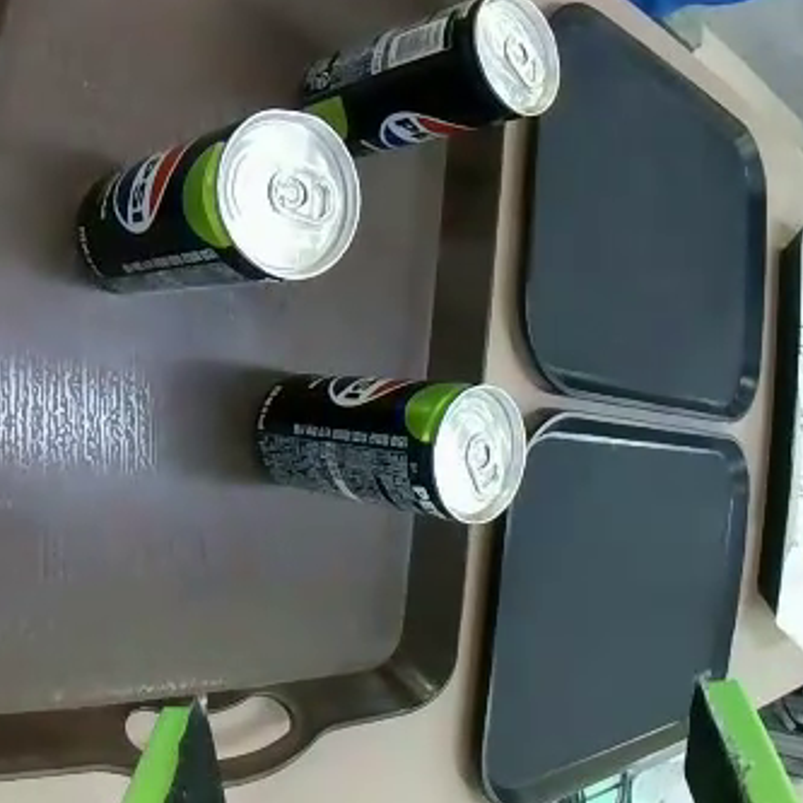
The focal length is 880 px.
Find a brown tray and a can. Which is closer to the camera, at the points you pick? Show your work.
Brown tray: pixel (100, 558), depth ≈ 33.8 cm
Can: pixel (432, 449), depth ≈ 30.3 cm
Comparison: 30.3 < 33.8
Answer: can
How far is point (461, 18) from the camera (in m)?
0.305
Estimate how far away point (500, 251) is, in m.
0.495
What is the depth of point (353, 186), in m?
0.270
